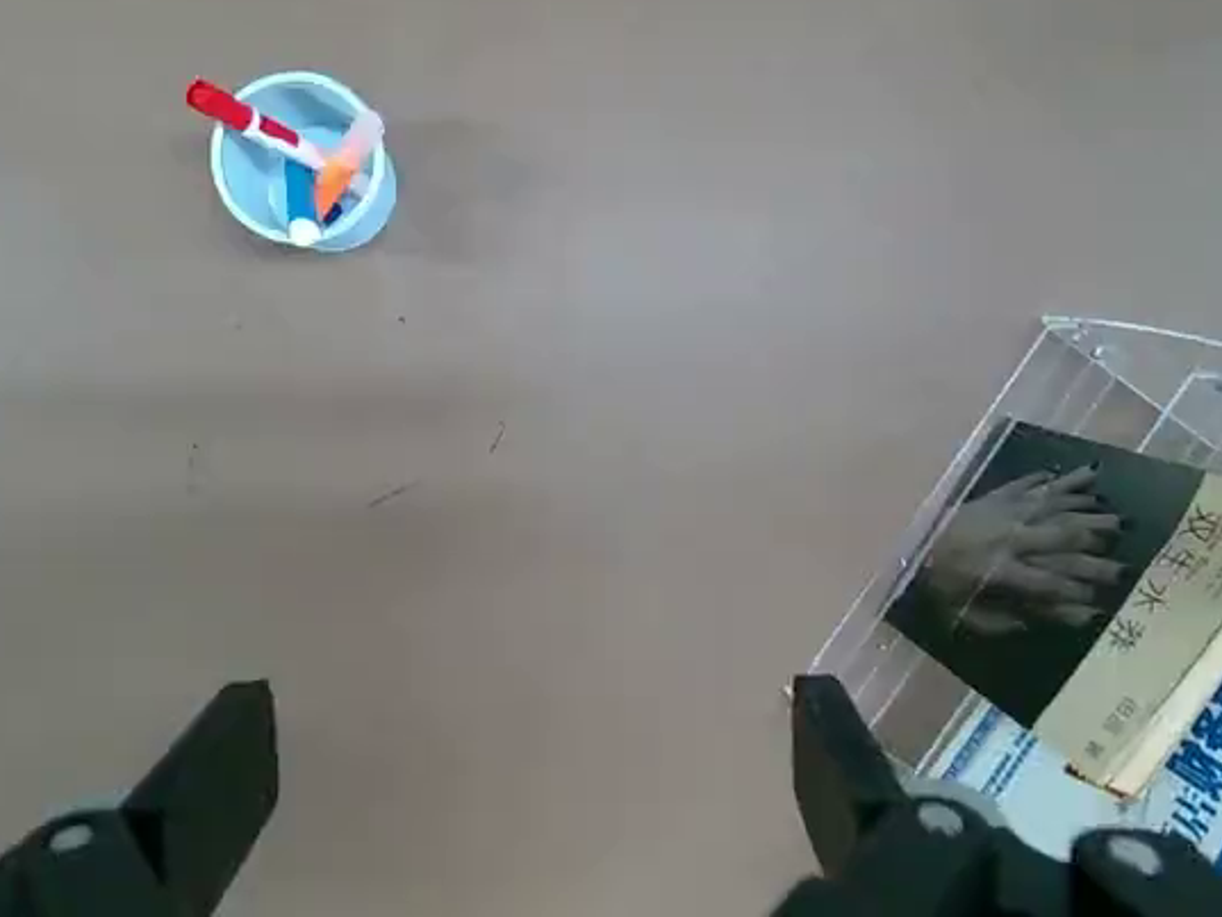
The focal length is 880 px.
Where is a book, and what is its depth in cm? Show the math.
Pixel: (1095, 581)
Opposite edges: (1010, 714), (1169, 462)
Size in the image = √((1169 − 1010)² + (714 − 462)²) = 298 px
True size ≈ 16.0 cm
Depth = focal length × true size / size in the image = 880 × 16.0 / 298 = 47.2 cm
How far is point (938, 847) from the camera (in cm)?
9.0
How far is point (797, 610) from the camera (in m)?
0.600
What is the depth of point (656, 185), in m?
0.577
